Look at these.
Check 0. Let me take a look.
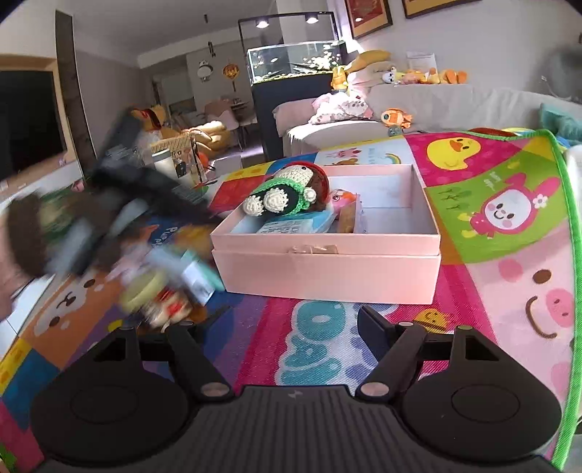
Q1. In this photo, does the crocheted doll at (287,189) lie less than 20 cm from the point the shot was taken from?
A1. no

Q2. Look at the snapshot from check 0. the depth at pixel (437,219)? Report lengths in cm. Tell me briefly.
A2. Maybe 33.3 cm.

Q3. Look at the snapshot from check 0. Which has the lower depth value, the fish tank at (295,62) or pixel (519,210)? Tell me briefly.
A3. I'd say pixel (519,210).

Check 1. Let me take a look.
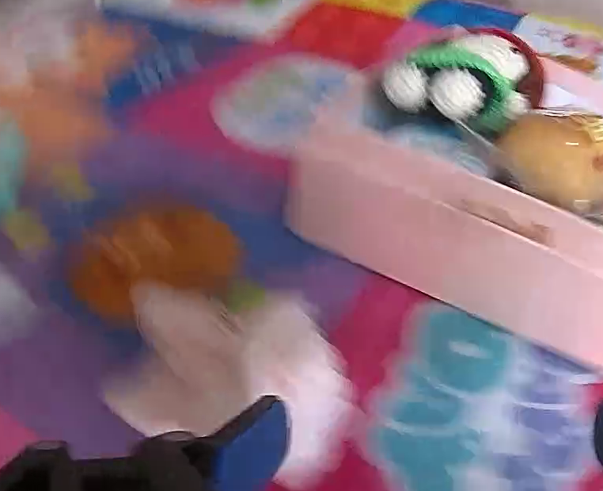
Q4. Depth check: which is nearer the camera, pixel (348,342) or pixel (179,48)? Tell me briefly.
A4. The nearer one is pixel (348,342).

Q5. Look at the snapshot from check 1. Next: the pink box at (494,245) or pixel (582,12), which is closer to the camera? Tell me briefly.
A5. I'd say the pink box at (494,245).

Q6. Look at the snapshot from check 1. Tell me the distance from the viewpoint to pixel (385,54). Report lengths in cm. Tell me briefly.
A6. It's 50.4 cm away.

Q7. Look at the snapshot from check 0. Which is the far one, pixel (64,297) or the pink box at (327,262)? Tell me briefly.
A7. Pixel (64,297) is further away.

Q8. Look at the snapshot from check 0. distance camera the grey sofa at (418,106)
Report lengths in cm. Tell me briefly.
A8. About 127.0 cm.

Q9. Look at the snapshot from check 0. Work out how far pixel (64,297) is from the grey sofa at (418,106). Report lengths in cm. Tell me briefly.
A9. My estimate is 167.1 cm.

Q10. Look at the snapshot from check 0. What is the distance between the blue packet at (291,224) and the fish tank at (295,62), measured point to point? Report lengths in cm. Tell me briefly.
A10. About 261.0 cm.

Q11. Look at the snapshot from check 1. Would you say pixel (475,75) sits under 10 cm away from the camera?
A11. no

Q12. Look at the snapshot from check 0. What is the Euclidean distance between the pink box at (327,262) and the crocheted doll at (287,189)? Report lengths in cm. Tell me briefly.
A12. 9.8 cm

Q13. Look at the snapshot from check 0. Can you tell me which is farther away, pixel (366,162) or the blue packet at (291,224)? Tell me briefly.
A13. Pixel (366,162) is the more distant one.

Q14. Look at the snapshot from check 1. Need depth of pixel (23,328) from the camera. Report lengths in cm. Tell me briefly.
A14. I'd estimate 24.2 cm.

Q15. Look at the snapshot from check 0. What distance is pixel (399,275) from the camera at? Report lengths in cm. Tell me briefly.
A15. It's about 20.5 cm away.

